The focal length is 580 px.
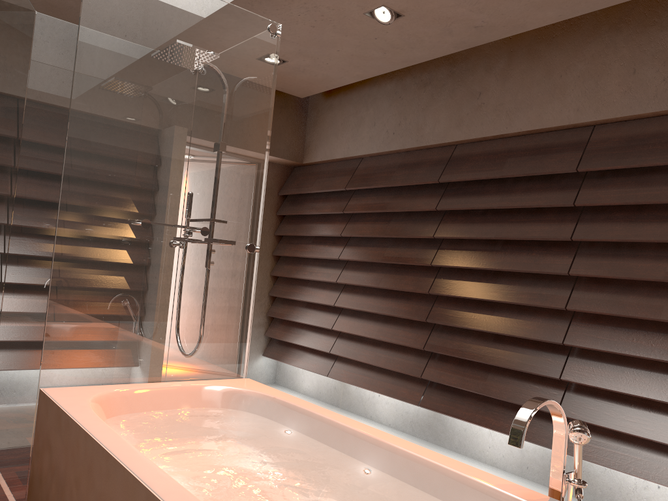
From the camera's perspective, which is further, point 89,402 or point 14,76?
point 14,76

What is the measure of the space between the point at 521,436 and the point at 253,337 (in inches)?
162

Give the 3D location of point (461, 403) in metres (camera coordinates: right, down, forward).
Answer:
(0.81, 0.97, 3.65)

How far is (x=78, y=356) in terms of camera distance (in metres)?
2.25

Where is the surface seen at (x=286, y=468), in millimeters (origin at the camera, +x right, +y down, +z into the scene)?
(-146, 674, 1787)

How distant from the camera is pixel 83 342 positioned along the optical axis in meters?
2.26

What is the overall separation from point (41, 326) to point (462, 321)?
95.3 inches

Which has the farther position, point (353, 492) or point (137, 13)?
point (137, 13)

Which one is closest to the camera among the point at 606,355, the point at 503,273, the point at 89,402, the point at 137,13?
the point at 89,402

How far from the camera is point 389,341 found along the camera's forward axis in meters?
4.13

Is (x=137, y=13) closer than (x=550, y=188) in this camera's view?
Yes

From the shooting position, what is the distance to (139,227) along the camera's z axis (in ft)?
7.84

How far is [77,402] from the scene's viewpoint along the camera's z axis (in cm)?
200

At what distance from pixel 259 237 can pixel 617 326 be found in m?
1.88

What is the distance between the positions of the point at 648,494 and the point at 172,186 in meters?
2.74

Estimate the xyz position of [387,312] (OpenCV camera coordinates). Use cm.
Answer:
(38, 45, 418)

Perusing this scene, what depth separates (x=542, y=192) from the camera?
3.35m

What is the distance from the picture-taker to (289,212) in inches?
207

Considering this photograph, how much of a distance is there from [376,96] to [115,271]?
2.90m

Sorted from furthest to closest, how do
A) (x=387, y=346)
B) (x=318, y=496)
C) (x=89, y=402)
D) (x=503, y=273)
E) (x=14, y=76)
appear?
1. (x=387, y=346)
2. (x=503, y=273)
3. (x=14, y=76)
4. (x=89, y=402)
5. (x=318, y=496)

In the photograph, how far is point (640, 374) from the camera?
2.85m

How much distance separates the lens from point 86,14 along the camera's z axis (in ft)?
7.33

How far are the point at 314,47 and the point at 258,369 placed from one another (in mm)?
2949
